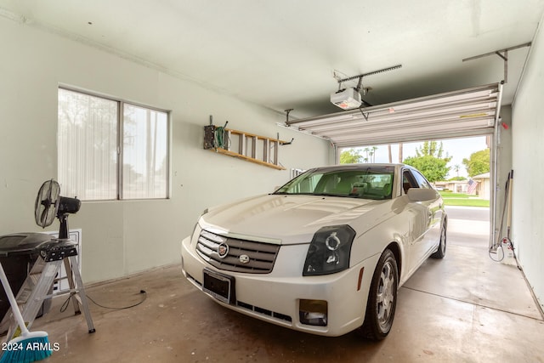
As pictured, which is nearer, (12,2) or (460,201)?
(12,2)

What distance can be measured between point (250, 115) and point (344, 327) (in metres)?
4.11

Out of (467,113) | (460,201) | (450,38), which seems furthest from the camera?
(460,201)

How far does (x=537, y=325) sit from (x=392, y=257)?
138 cm

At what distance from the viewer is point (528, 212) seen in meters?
3.01

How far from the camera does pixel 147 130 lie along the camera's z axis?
11.4 ft

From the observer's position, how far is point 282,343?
174 cm

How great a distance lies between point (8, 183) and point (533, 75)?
18.1 ft

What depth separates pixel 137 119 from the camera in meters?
3.38

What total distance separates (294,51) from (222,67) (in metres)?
1.05

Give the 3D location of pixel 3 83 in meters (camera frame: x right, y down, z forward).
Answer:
(-2.47, -0.90, 2.32)

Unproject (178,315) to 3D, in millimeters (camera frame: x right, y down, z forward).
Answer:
(-801, 1145, 2143)

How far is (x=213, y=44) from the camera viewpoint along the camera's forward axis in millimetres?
2855

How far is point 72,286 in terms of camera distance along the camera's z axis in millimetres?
2041

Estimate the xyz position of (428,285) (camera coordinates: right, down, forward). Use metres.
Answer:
(1.79, 1.19, 2.88)

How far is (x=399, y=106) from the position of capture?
386 centimetres

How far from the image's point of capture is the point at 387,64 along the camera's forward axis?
127 inches

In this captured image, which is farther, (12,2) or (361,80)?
(361,80)

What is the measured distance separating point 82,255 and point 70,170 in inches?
37.9

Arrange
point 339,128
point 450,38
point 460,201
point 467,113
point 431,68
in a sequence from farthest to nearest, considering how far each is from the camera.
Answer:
point 460,201 → point 339,128 → point 467,113 → point 431,68 → point 450,38

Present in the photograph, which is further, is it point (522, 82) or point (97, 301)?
point (522, 82)

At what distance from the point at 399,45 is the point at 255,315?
3.05 metres

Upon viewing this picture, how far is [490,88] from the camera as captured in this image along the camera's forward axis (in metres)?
3.05
